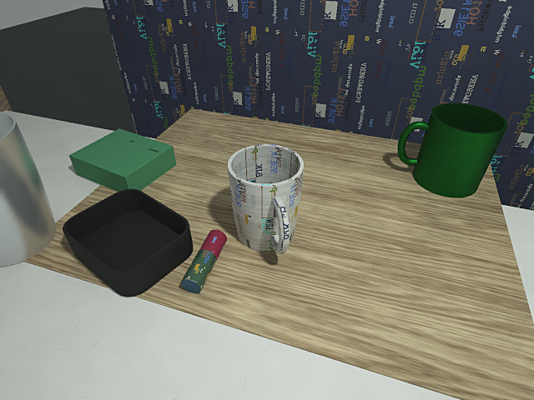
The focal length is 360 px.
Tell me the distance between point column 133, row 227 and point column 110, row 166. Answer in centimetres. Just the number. 10.2
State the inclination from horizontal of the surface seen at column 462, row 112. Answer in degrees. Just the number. 90
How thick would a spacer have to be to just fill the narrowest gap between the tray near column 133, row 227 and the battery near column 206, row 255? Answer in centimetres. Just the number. 1.2
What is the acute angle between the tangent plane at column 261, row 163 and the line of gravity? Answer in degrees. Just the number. 1
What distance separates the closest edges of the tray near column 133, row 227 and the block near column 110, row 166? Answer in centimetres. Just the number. 2.9
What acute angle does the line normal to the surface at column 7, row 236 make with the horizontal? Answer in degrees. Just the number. 6
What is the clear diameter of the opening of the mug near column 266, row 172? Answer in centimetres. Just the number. 6.9
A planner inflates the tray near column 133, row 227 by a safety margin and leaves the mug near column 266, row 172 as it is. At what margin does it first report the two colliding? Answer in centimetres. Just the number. 4.8
